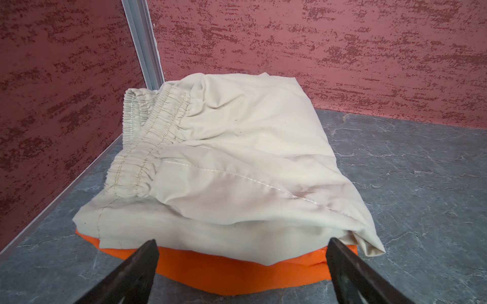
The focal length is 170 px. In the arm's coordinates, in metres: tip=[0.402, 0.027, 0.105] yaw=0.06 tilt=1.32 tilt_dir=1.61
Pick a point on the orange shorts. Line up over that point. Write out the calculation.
Orange shorts: pixel (237, 271)
Spot straight below the gripper: (233, 290)
Offset right in the image ≈ 0.003 m
Offset up in the image ≈ 0.011 m
Image right, in the arm's axes = (cos(yaw), sin(yaw)) = (cos(0.06), sin(0.06)) = (0.998, 0.060)
Image up, in the arm's axes = (-sin(yaw), cos(yaw)) = (-0.060, 0.998)
Move = offset right × image right + offset up × image up = 0.003 × (0.998, 0.060) + 0.011 × (-0.060, 0.998) = (0.002, 0.011) m
New position = tip + move = (0.402, 0.027) + (0.002, 0.011) = (0.404, 0.038) m
Length of the move = √(0.002² + 0.011²) = 0.011 m
Already lined up (within 0.02 m)? 0.011 < 0.02, so yes
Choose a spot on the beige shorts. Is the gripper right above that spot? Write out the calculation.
Beige shorts: pixel (237, 147)
Spot straight below the gripper: (233, 290)
Offset right in the image ≈ 0.000 m
Offset up in the image ≈ 0.125 m
Image right, in the arm's axes = (cos(yaw), sin(yaw)) = (cos(0.06), sin(0.06)) = (0.998, 0.060)
Image up, in the arm's axes = (-sin(yaw), cos(yaw)) = (-0.060, 0.998)
Move = offset right × image right + offset up × image up = 0.000 × (0.998, 0.060) + 0.125 × (-0.060, 0.998) = (-0.007, 0.125) m
New position = tip + move = (0.402, 0.027) + (-0.007, 0.125) = (0.395, 0.152) m
Length of the move = √((-0.007)² + 0.125²) = 0.125 m
Lined up (within 0.02 m)? 0.125 ≥ 0.02, so no
